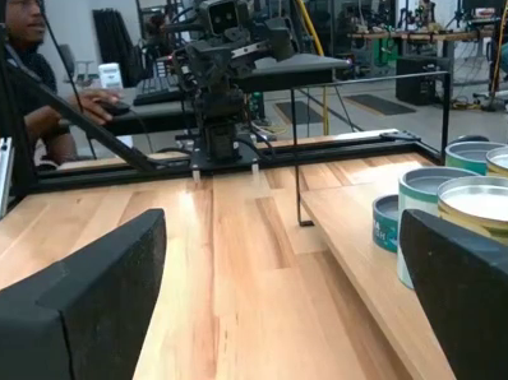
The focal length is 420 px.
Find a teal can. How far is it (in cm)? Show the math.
Position in the image: (386, 205)
Opposite edges: (386, 197), (386, 249)
Span in pixels = 249 − 197 = 52 px
Physical span ≈ 5.1 cm
Distance from the camera = focal length × physical span / span in pixels = 420 × 5.1 / 52 = 41.2 cm
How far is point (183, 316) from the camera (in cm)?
38.6
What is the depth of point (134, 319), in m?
0.083
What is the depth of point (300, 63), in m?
1.148
